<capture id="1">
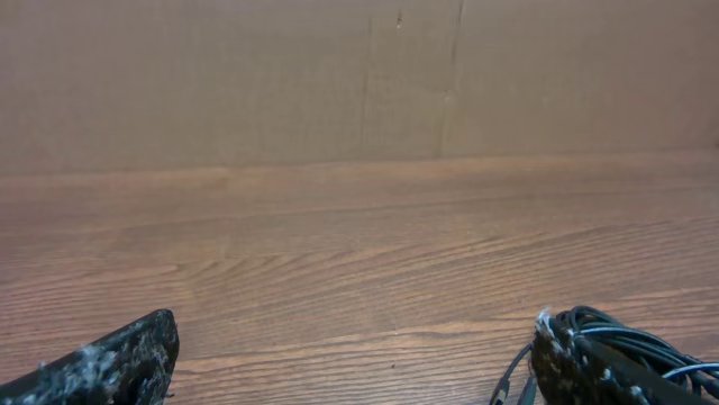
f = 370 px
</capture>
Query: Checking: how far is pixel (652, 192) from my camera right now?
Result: 23 inches
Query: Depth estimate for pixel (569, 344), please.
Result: 3 inches
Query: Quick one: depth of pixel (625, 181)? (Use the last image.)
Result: 24 inches
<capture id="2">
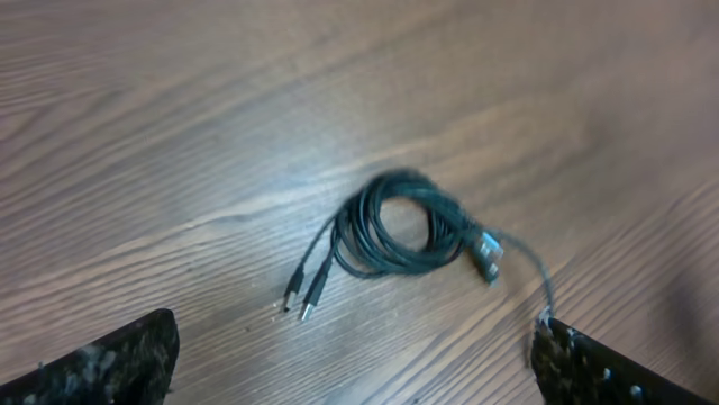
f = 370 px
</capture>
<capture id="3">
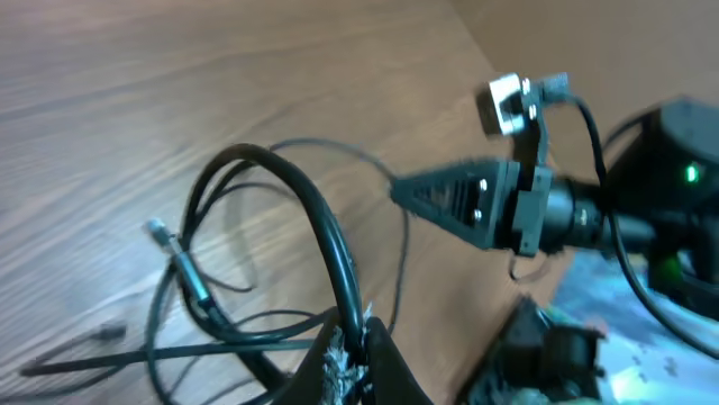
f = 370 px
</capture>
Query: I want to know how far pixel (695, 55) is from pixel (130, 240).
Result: 39 inches
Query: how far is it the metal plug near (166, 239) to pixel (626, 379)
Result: 21 inches
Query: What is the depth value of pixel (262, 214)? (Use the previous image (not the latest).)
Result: 12 inches
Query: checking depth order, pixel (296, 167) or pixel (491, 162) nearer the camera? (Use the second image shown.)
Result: Pixel (296, 167)
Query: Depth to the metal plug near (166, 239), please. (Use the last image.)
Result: 16 inches
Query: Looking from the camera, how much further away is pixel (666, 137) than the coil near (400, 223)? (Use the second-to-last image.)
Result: 4 inches
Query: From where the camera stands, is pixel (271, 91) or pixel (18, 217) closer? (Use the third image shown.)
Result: Pixel (18, 217)
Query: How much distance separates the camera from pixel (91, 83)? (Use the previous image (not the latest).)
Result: 11 inches
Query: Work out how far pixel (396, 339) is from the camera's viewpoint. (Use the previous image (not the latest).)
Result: 12 inches
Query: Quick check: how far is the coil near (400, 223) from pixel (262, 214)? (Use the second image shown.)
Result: 5 inches
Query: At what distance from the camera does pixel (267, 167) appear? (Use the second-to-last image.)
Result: 12 inches
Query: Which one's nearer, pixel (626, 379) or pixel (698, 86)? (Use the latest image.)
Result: Pixel (626, 379)
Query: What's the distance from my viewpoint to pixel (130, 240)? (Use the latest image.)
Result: 15 inches
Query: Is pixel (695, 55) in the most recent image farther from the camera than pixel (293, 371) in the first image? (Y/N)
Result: Y
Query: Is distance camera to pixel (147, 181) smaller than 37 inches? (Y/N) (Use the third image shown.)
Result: Y
